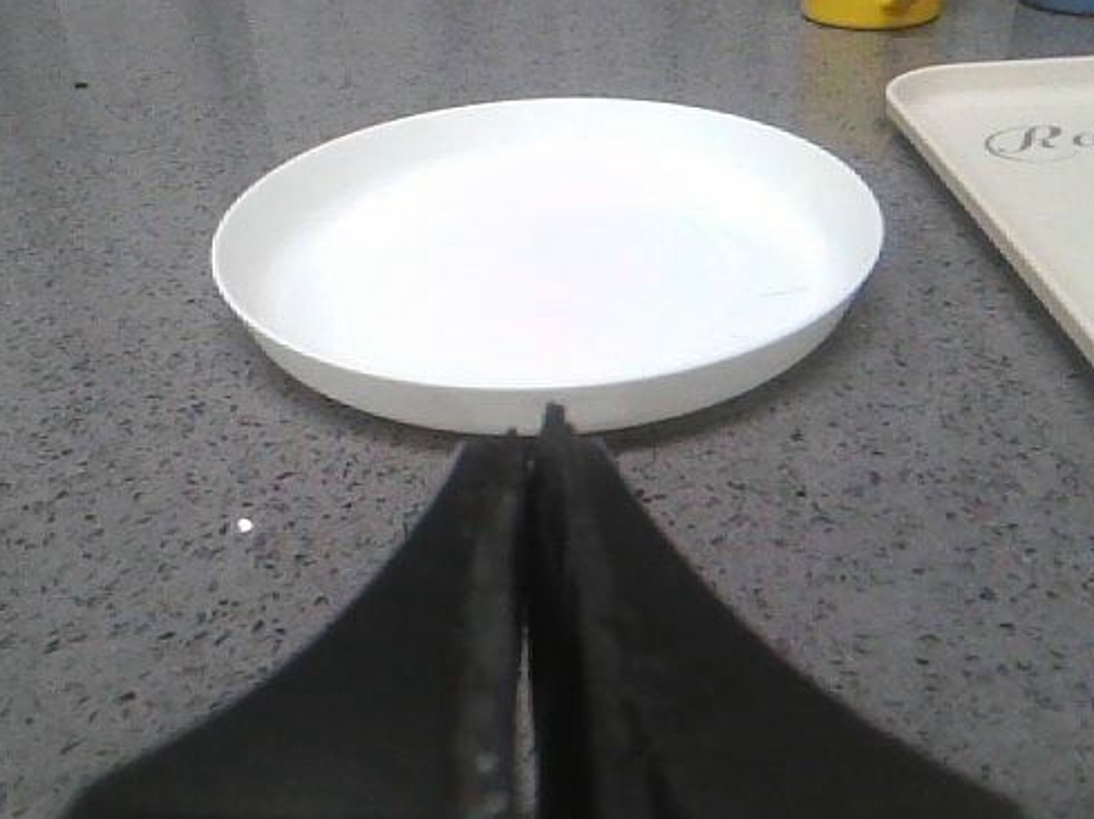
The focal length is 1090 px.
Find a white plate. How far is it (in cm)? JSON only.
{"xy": [468, 267], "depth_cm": 33.2}
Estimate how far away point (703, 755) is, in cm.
6.4
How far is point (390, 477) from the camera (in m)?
0.243
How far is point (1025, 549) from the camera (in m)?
0.213
